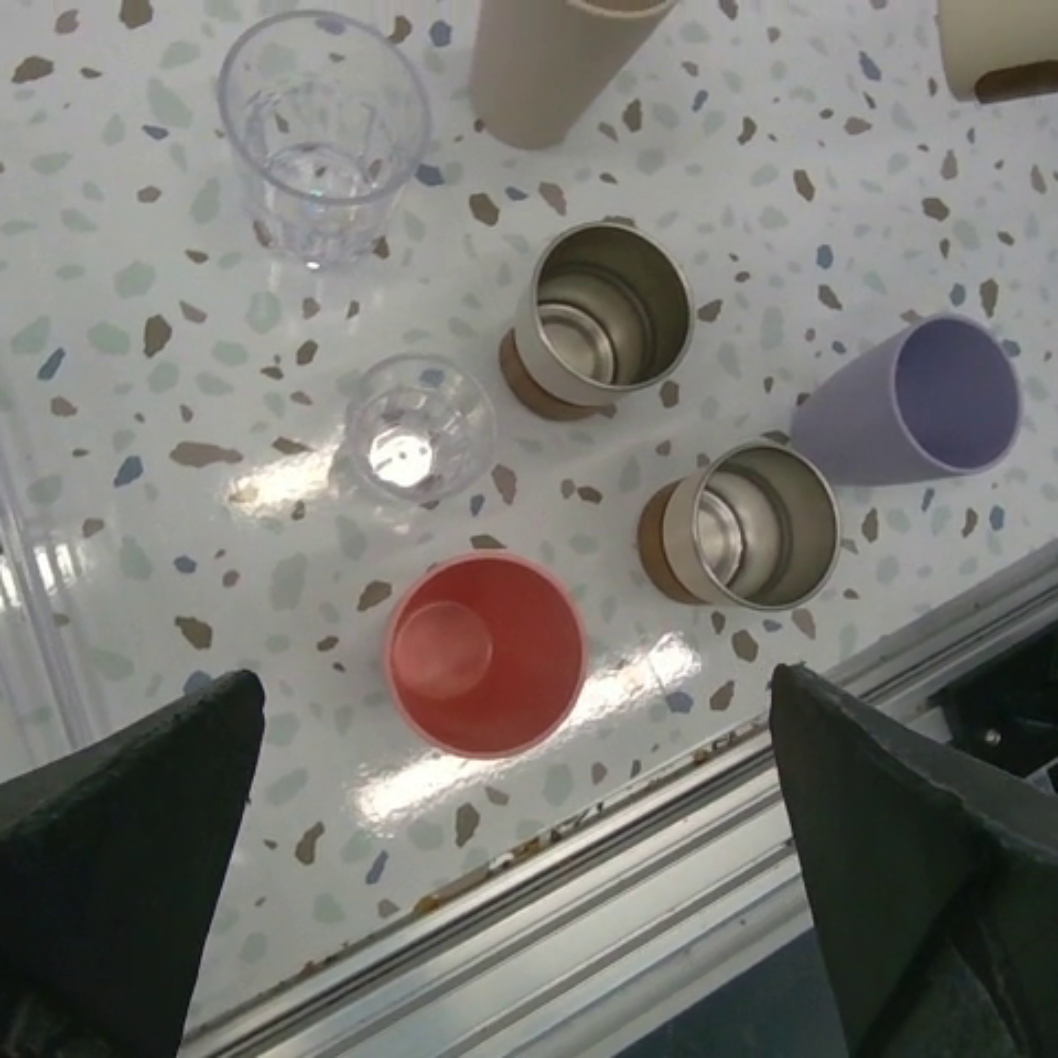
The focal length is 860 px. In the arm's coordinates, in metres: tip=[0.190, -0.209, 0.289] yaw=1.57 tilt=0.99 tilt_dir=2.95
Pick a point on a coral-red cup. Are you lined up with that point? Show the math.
Coral-red cup: at (486, 651)
Spot straight below the gripper: (375, 653)
Offset right in the image ~ 0.054 m
Offset up in the image ~ 0.001 m
Image right, in the arm's axes = (cos(yaw), sin(yaw)) = (cos(1.57), sin(1.57)) = (0.001, 1.000)
Image up, in the arm's axes = (-sin(yaw), cos(yaw)) = (-1.000, 0.001)
Move = offset right * image right + offset up * image up = 0.054 * (0.001, 1.000) + 0.001 * (-1.000, 0.001) = (-0.001, 0.054) m
Goal = tip + move = (0.190, -0.209) + (-0.001, 0.054) = (0.189, -0.155) m
Length of the move = sqrt((-0.001)**2 + 0.054**2) = 0.054 m
Lined up (within 0.02 m)? 0.054 >= 0.02, so no
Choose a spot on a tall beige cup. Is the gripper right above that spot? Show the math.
Tall beige cup: at (547, 56)
Spot straight below the gripper: (375, 653)
Offset right in the image ~ 0.059 m
Offset up in the image ~ 0.263 m
Image right, in the arm's axes = (cos(yaw), sin(yaw)) = (cos(1.57), sin(1.57)) = (0.001, 1.000)
Image up, in the arm's axes = (-sin(yaw), cos(yaw)) = (-1.000, 0.001)
Move = offset right * image right + offset up * image up = 0.059 * (0.001, 1.000) + 0.263 * (-1.000, 0.001) = (-0.263, 0.059) m
Goal = tip + move = (0.190, -0.209) + (-0.263, 0.059) = (-0.073, -0.150) m
Length of the move = sqrt((-0.263)**2 + 0.059**2) = 0.270 m
Lined up (within 0.02 m)? 0.270 >= 0.02, so no
